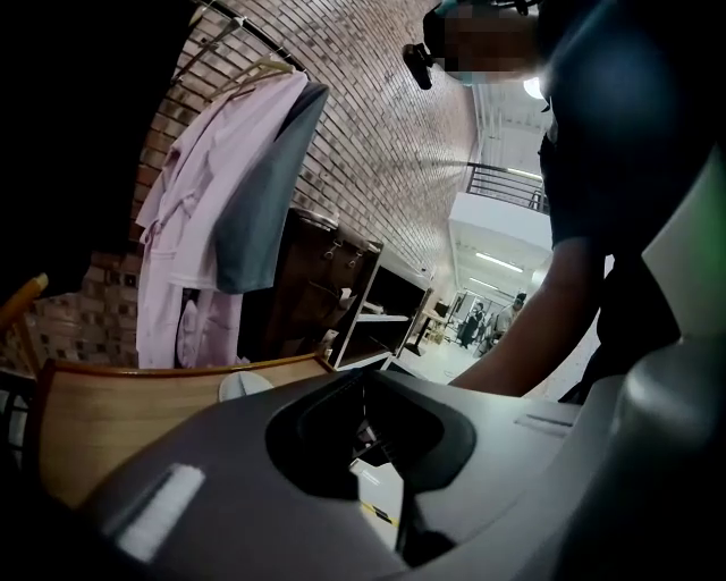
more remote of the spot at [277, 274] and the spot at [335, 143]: spot at [335, 143]
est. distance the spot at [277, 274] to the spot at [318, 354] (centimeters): 27.8
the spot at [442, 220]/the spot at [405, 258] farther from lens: spot at [442, 220]
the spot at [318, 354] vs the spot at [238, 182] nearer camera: spot at [238, 182]
